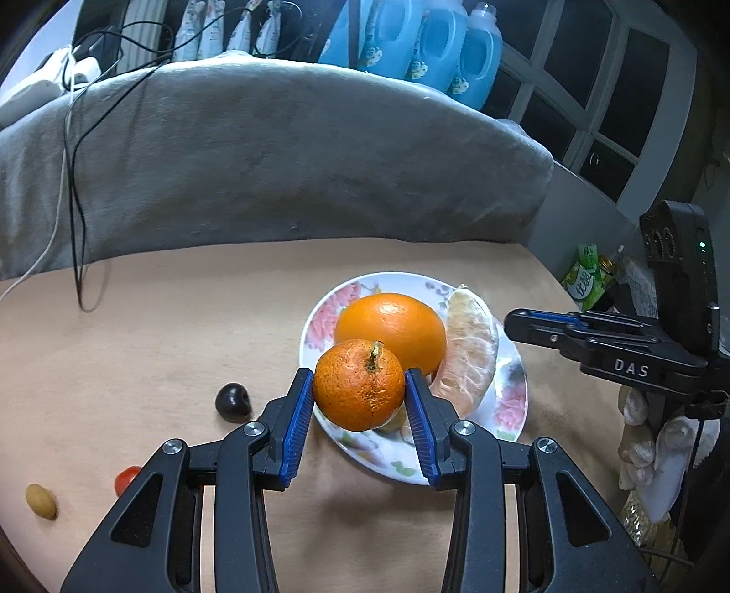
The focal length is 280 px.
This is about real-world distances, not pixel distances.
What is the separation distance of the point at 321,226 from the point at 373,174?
8.1 cm

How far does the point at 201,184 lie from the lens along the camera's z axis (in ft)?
0.696

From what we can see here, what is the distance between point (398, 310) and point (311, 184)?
16.2 cm

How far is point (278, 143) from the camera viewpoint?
0.699 feet

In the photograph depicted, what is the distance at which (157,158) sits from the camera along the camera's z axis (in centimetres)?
17.4

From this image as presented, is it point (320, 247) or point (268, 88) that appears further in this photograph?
point (320, 247)

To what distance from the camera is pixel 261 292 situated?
0.781ft

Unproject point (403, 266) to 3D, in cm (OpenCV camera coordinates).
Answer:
(4.8, -4.1, 31.1)

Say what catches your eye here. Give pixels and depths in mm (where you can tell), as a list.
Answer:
- small yellowish fruit (42,501)
- tan cloth (159,356): 169 mm
- peeled pomelo wedge (470,351): 168 mm
- dark paned window (607,91)
- grey plush cushion (273,159): 223 mm
- floral plate (511,406): 181 mm

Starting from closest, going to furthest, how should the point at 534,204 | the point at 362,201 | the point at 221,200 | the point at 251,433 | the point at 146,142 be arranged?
the point at 251,433 → the point at 146,142 → the point at 221,200 → the point at 362,201 → the point at 534,204

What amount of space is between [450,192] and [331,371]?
292 mm

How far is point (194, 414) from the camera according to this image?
15.1 centimetres

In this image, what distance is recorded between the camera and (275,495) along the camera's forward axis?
13.2 cm

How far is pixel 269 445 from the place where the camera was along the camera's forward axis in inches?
2.90

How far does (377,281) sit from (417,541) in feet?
0.672

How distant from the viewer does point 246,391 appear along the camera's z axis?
16.5cm

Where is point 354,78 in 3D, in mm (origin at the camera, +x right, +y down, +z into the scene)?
(-5, -197, 188)

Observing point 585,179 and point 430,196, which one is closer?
point 430,196
